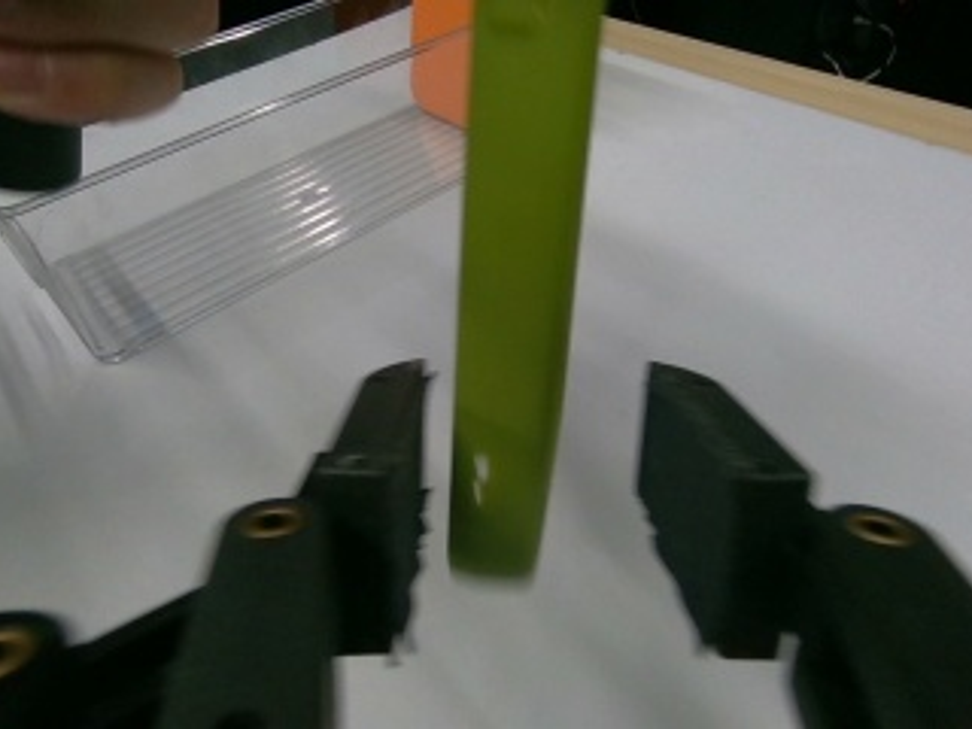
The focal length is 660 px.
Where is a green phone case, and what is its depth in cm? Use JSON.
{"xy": [536, 41], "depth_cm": 6.6}
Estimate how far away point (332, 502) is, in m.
0.07
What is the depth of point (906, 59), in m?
1.36
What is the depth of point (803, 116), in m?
0.36
